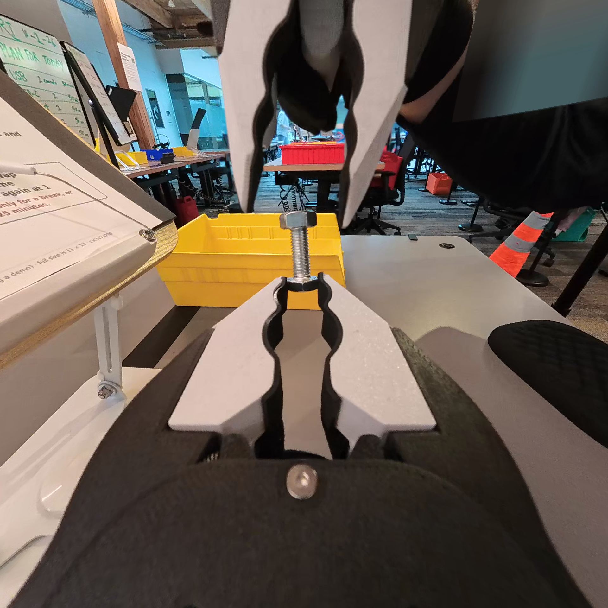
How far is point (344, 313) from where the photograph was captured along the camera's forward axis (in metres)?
0.10

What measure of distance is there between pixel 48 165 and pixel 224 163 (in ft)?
16.35

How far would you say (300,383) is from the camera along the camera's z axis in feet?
0.97

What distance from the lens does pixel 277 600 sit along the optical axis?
0.04m

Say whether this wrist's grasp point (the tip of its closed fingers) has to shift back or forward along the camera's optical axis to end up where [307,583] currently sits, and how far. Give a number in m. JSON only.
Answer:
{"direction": "back", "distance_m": 0.114}

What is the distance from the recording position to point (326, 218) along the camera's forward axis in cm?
52.5

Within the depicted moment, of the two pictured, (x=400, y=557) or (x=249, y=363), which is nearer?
(x=400, y=557)

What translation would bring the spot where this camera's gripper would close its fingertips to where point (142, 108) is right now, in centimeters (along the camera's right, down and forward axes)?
(-217.5, -261.6, 328.1)

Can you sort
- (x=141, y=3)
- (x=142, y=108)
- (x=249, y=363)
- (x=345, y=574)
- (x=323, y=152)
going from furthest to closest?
(x=141, y=3)
(x=142, y=108)
(x=323, y=152)
(x=249, y=363)
(x=345, y=574)

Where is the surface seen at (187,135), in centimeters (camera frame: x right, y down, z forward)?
(-182.5, -264.0, 400.0)

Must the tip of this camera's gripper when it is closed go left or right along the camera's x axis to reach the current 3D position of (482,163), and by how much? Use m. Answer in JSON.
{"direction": "right", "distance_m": 0.185}

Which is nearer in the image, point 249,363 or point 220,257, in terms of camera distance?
point 249,363

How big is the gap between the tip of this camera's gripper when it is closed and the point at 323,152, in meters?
1.72

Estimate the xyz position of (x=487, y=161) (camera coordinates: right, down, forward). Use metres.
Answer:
(0.189, -0.146, 0.262)

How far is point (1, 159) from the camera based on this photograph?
16.9cm

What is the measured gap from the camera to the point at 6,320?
0.359ft

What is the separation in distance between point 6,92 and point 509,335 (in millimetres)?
551

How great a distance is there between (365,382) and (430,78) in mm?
249

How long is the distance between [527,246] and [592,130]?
1414mm

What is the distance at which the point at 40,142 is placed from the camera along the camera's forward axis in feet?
0.65

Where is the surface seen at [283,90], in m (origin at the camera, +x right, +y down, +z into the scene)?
(-0.013, -0.136, 0.163)

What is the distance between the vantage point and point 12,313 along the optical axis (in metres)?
0.11

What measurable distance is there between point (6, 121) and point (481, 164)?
16.13 inches

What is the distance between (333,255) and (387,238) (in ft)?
1.33

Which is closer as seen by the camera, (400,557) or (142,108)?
(400,557)

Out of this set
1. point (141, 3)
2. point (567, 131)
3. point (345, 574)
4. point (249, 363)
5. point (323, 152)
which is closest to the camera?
point (345, 574)

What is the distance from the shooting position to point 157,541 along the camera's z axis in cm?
4.2
